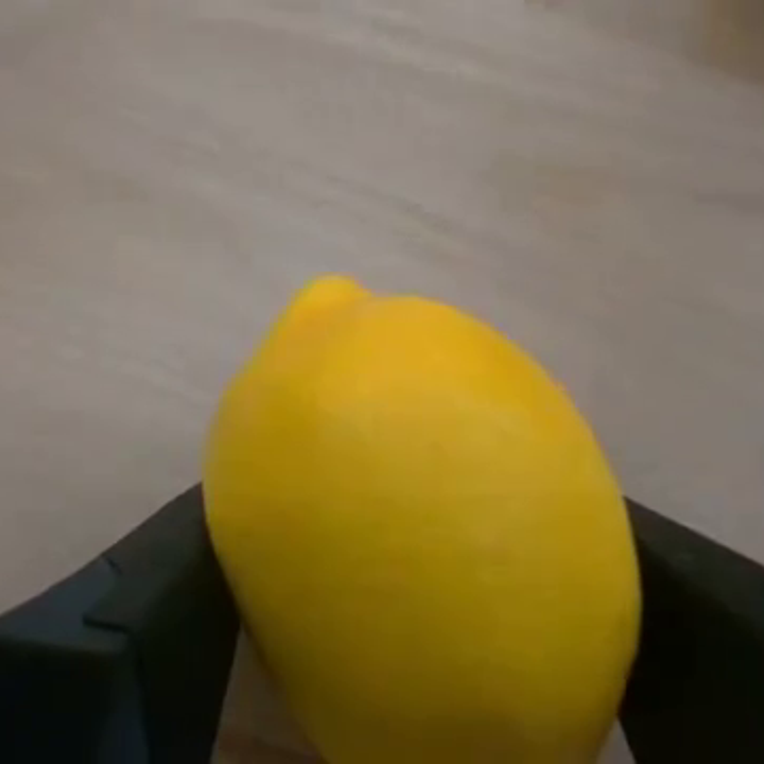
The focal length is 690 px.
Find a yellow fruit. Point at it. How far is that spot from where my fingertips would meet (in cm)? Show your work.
Where the fingertips would meet: at (425, 502), depth ≈ 10.9 cm
Yellow fruit: at (419, 521), depth ≈ 7.1 cm
Forward = object depth - fingertip depth = 7.1 - 10.9 = -3.8 cm
Right of the fingertips ≈ -0.4 cm
Down from the fingertips ≈ -0.5 cm
Straight-line distance = √(forward² + right² + down²) = √((-3.8)² + (-0.4)² + (-0.5)²) = 3.9 cm
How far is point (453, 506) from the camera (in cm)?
7.0
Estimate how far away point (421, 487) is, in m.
0.071
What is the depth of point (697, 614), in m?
0.072
